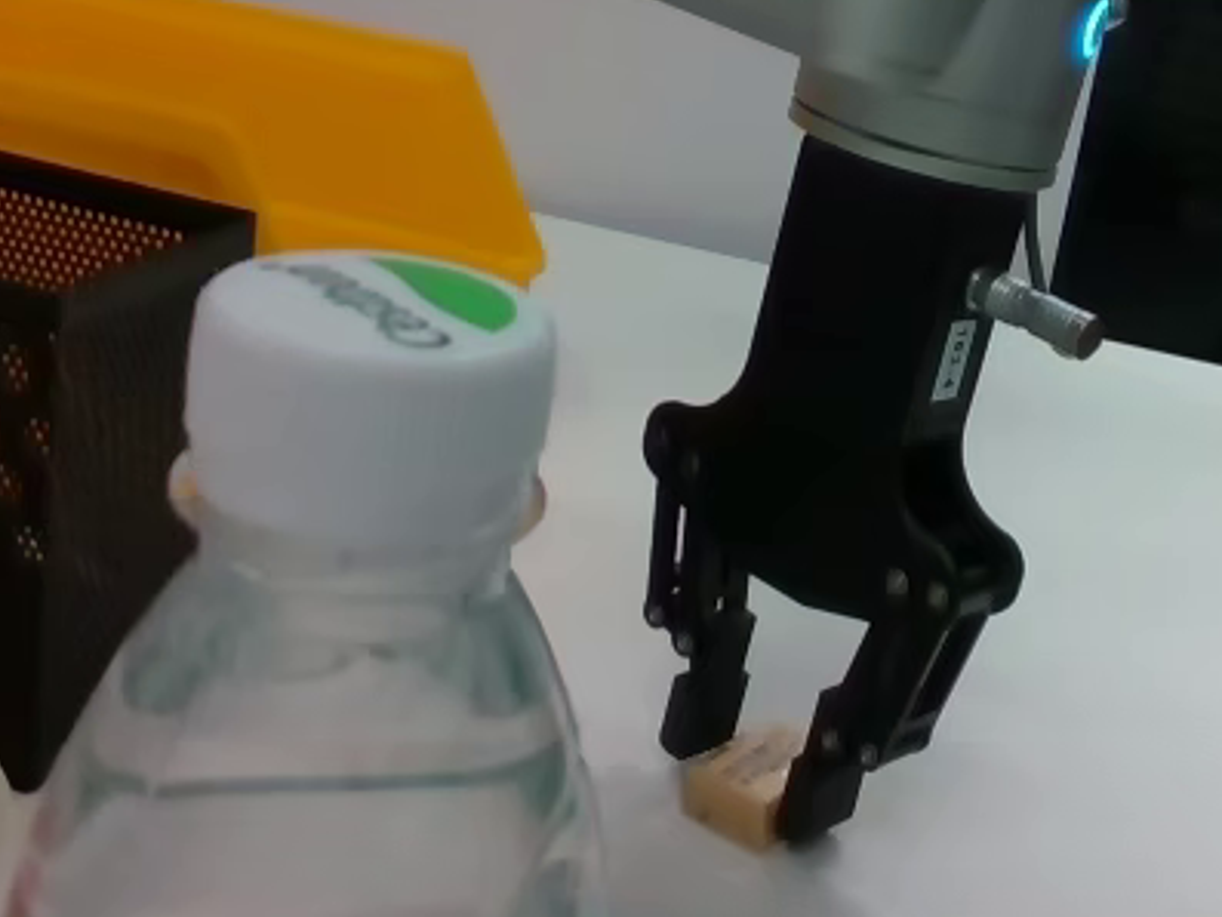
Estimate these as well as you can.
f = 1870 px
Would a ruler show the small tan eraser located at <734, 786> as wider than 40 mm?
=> no
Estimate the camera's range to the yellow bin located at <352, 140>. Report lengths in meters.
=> roughly 0.580 m
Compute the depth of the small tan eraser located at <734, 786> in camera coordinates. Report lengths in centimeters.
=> roughly 40.8 cm
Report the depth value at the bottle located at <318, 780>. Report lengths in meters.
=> roughly 0.167 m
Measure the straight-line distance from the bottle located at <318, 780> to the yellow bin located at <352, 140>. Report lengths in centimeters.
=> roughly 43.4 cm
